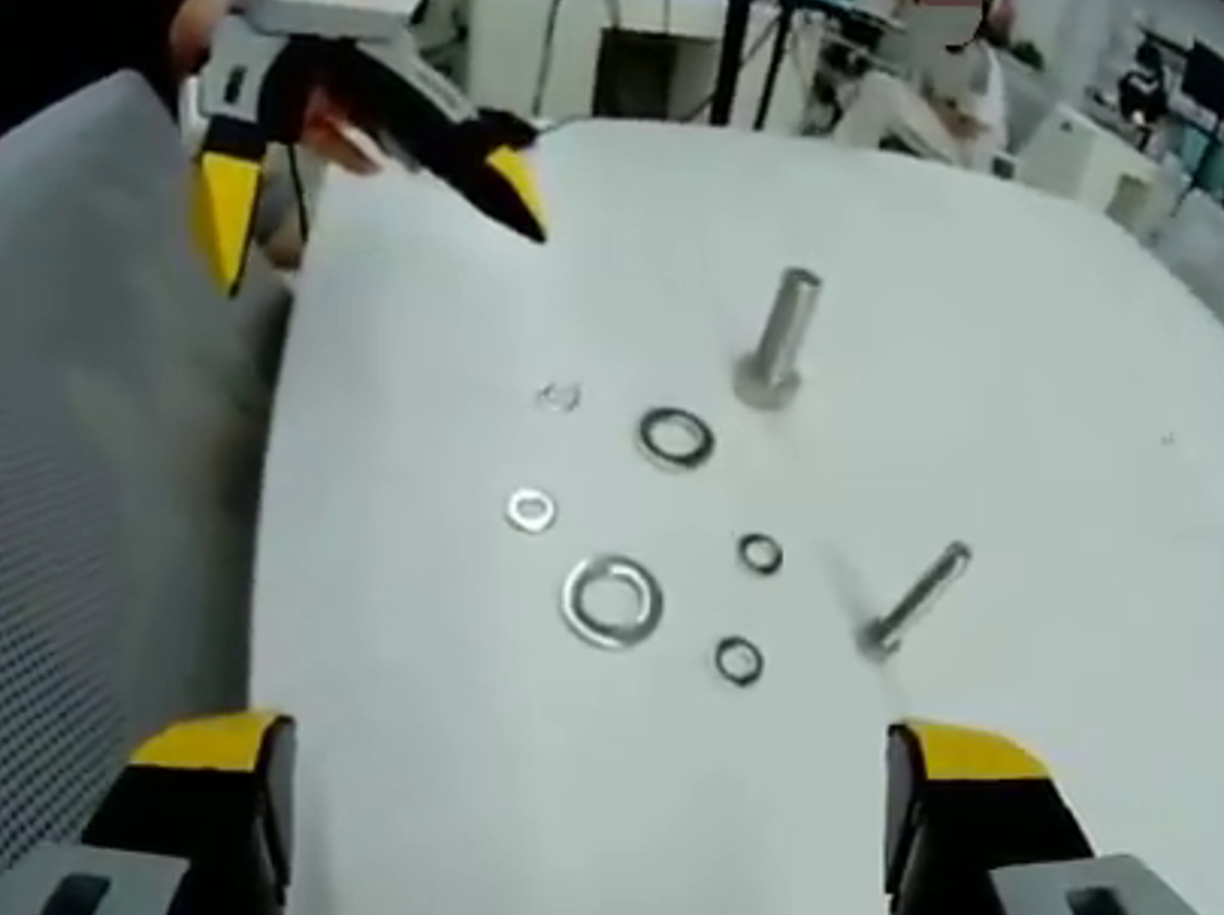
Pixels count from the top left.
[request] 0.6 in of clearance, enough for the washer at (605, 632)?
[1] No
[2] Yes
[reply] [1]
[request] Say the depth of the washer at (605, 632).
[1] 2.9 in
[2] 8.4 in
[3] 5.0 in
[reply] [2]
